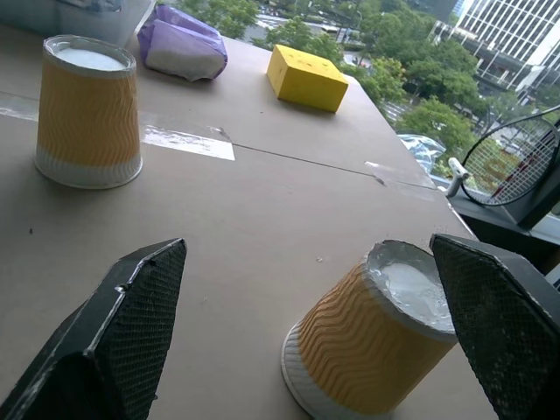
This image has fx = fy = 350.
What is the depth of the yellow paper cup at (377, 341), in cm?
16.3
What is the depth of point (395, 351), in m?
0.150
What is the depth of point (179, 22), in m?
0.446
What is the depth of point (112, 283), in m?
0.071
